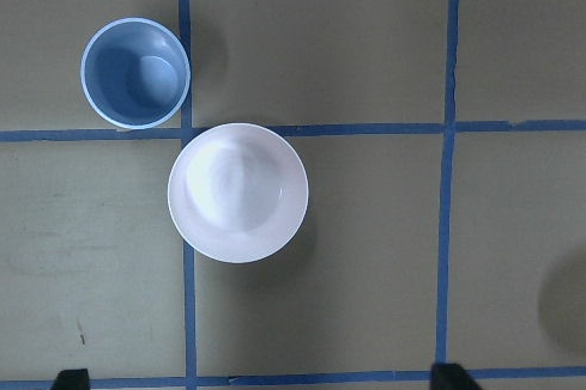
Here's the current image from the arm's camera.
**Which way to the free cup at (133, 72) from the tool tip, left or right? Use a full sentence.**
To reach the free cup at (133, 72), the hand has to go left.

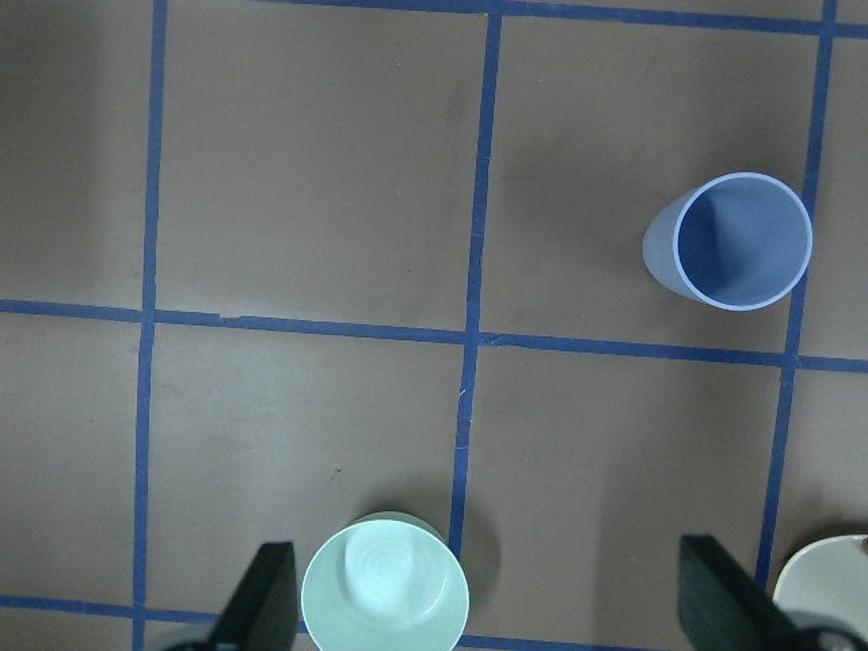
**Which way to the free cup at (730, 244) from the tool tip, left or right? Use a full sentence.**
To reach the free cup at (730, 244), the hand has to go right.

